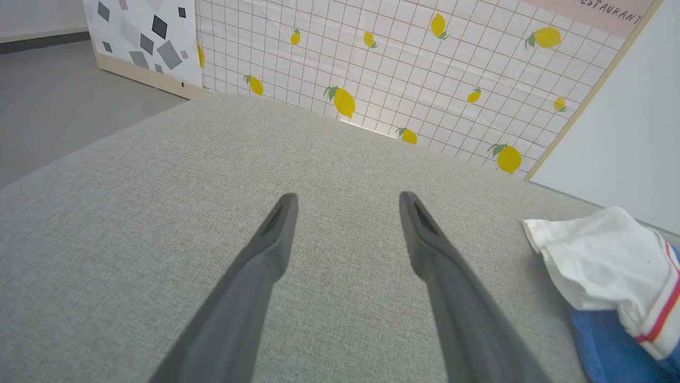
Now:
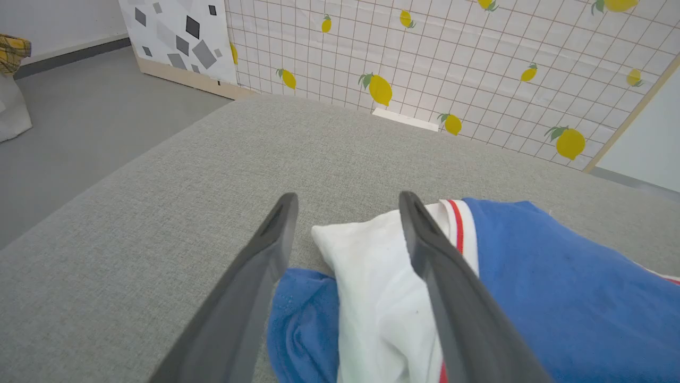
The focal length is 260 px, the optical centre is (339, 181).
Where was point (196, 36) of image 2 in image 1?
[163, 36]
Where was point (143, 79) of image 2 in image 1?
[99, 75]
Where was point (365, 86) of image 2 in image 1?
[330, 98]
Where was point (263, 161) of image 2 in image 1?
[228, 148]
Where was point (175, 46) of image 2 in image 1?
[138, 44]
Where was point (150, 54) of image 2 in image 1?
[110, 50]
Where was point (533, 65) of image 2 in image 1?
[477, 88]
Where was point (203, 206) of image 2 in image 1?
[167, 183]
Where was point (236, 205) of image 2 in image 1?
[200, 183]
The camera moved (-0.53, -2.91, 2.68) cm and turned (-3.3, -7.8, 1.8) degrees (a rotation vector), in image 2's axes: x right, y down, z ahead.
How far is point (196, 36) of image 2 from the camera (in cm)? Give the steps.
Same point in image 1: (163, 36)
Lens distortion: small
Without the rotation = (163, 36) rotated by (3.3, 7.8, -1.8) degrees = (202, 33)
Shift in x = 202 − 196 = 6 px, too small to triangulate
Estimated depth ≈ 95.5 cm
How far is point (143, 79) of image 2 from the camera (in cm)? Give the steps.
Same point in image 1: (99, 75)
Lens distortion: too large to triangulate
Estimated depth ≈ 117.5 cm
